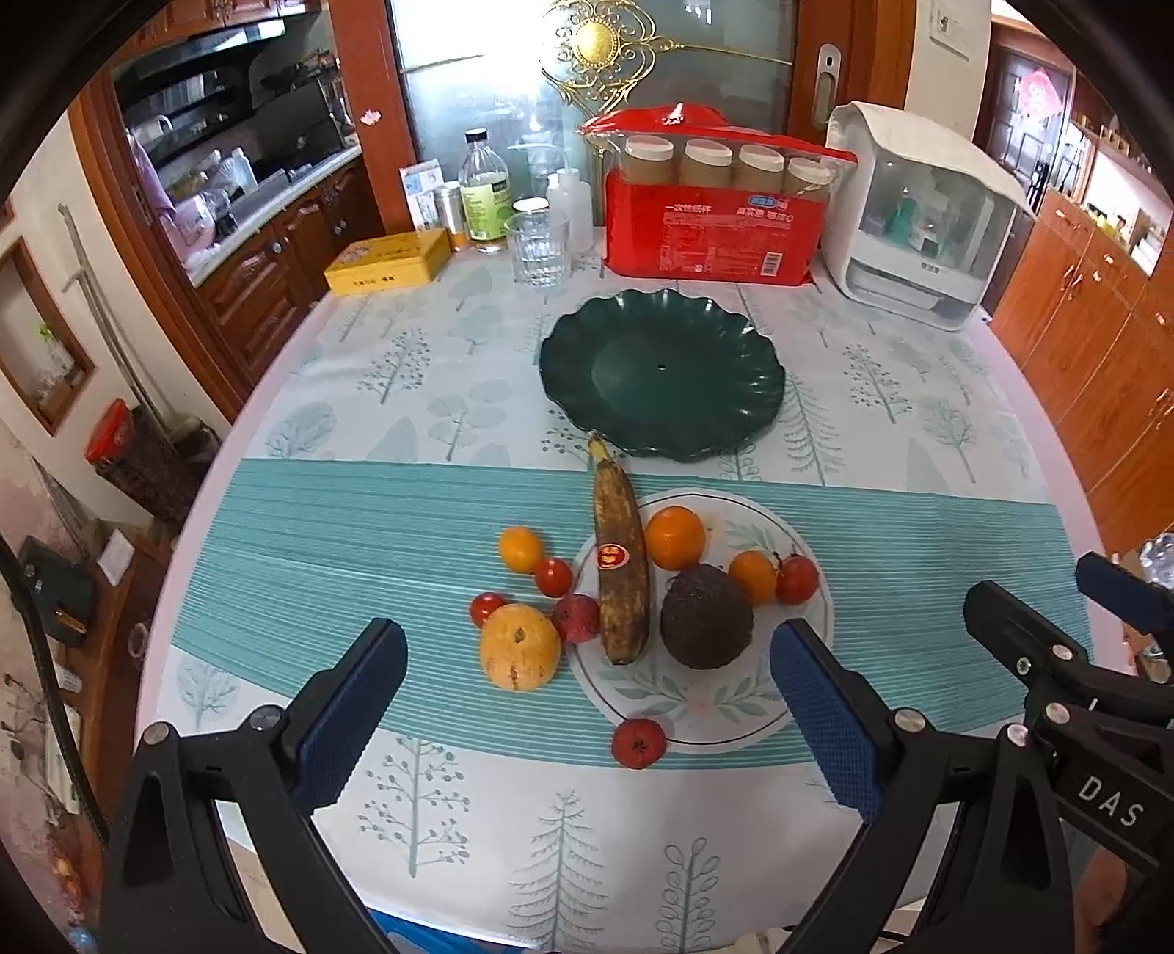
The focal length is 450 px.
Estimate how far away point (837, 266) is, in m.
0.510
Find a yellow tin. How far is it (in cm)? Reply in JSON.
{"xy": [389, 261], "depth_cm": 54.3}
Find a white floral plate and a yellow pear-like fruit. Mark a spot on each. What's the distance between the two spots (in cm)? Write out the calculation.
White floral plate: at (727, 723), depth ≈ 26.8 cm
Yellow pear-like fruit: at (519, 646), depth ≈ 25.7 cm
Difference in the image plane ≈ 15.0 cm
Depth difference = 26.8 − 25.7 = 1.1 cm
Straight-line distance = √(difference in the image plane² + depth difference²) = √(15.0² + 1.1²) = 15.0 cm
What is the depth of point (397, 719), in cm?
27.5
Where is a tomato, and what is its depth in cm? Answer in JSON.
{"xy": [798, 580], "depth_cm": 29.5}
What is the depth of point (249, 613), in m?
0.318
